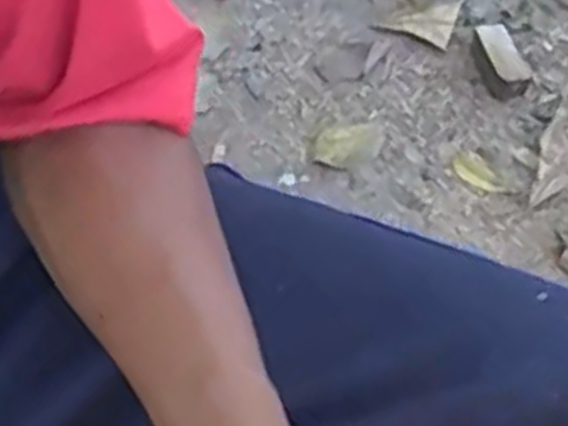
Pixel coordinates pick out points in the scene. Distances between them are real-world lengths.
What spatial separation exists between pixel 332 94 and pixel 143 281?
0.845m

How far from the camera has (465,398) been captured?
46.0 centimetres

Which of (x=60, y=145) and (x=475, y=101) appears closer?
(x=60, y=145)

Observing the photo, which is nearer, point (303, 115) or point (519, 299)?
point (519, 299)

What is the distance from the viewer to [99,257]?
0.370 meters

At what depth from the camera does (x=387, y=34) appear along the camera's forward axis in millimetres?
1224

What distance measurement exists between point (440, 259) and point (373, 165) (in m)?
0.630

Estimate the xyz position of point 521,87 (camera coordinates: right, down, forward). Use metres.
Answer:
(0.301, -0.160, 1.183)

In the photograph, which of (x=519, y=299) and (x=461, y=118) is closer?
(x=519, y=299)

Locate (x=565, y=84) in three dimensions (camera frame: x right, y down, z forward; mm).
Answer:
(359, -164, 1190)

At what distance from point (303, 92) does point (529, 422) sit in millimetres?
759

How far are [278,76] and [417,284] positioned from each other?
29.08 inches

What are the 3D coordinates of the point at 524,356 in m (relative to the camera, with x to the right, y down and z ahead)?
(0.121, 0.073, 0.468)

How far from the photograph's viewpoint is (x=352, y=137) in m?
1.150

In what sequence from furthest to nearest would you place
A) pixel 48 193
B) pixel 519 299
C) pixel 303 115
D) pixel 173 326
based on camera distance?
pixel 303 115 > pixel 519 299 > pixel 48 193 > pixel 173 326

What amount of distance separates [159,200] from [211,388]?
0.086 m

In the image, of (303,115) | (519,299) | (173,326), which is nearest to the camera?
(173,326)

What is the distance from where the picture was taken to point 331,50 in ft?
3.993

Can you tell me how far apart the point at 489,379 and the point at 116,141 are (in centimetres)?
21.9

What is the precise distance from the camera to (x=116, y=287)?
0.364 metres

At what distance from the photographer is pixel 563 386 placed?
47.0 cm

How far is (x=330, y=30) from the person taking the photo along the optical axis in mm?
1237

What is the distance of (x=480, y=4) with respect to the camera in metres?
1.261
